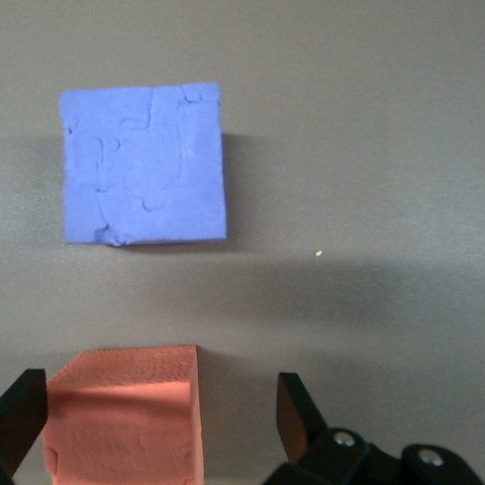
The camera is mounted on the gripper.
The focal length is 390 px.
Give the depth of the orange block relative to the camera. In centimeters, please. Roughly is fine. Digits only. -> 15
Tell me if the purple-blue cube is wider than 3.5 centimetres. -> Yes
